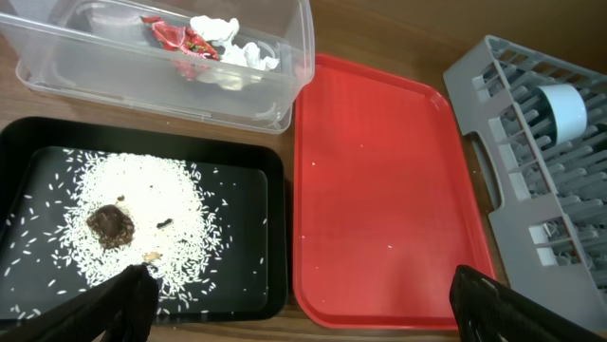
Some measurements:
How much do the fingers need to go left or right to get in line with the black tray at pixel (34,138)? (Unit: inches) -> 10.5 in to the left, more or less.
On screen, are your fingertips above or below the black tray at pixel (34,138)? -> The fingertips appear below the black tray at pixel (34,138) in the 2D image.
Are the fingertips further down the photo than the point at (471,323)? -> No.
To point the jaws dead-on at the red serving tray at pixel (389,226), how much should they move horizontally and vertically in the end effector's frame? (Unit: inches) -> Move the gripper 4.6 in to the right and 7.0 in down.
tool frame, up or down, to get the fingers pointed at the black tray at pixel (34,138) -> In the gripper's own frame, the vertical direction toward the black tray at pixel (34,138) is down.
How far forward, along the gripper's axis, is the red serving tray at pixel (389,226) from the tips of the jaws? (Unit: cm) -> Around 27.3 cm to go.
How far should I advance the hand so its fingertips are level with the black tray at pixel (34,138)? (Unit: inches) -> I'd say 8.4 in.
